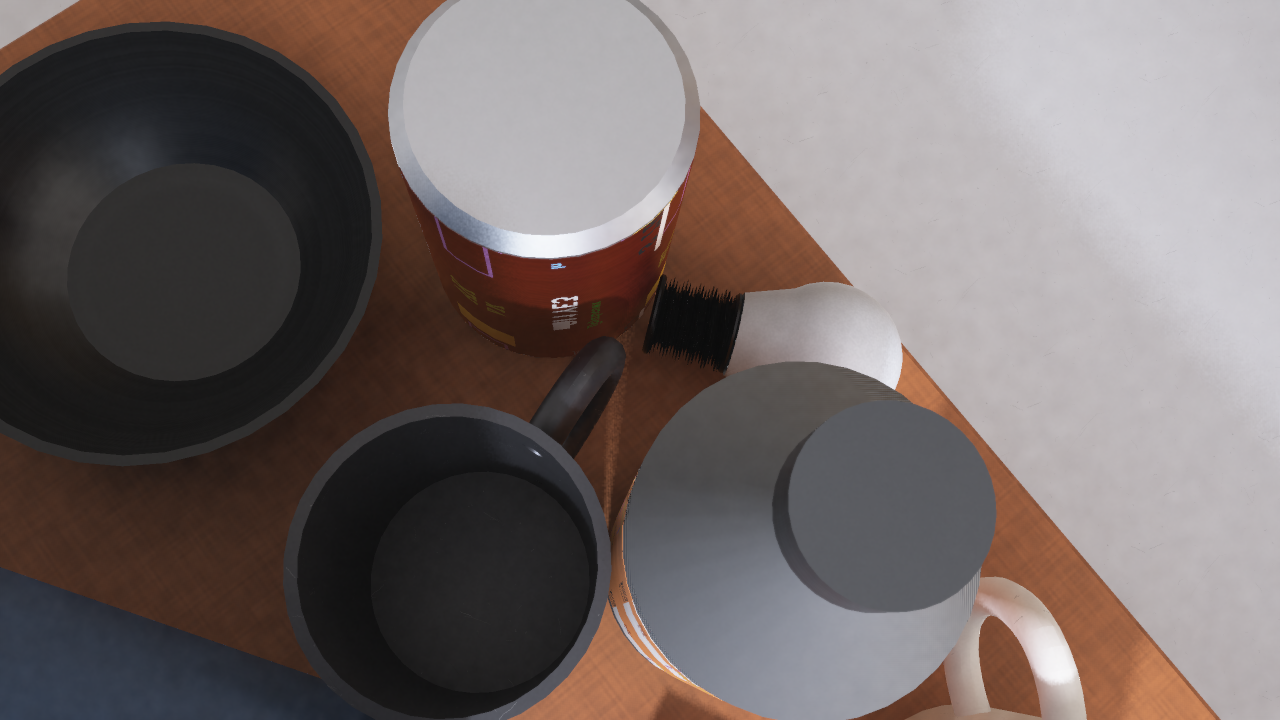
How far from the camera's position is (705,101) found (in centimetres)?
111.5

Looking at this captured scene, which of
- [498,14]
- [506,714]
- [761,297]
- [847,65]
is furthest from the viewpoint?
[847,65]

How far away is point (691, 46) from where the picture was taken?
3.698 feet

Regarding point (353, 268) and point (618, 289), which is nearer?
point (618, 289)

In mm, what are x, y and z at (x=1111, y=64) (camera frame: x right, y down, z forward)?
(474, -297, 1152)

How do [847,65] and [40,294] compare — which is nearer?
[40,294]

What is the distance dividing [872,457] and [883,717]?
211mm

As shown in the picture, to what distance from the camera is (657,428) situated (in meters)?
0.364

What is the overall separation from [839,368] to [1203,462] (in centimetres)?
97.1

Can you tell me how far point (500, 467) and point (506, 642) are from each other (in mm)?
53

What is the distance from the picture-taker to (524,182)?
26.3 centimetres

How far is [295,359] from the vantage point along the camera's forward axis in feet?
1.132

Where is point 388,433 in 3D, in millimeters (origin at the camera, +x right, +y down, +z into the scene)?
(-57, 17, 261)

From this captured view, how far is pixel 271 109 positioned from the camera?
1.170ft

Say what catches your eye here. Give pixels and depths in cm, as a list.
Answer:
- bottle [838, 527]: 16.1 cm
- can [546, 162]: 26.5 cm

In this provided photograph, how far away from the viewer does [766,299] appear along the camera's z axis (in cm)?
33.9

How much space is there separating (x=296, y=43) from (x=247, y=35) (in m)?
0.017

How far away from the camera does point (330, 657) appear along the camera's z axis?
0.253 m
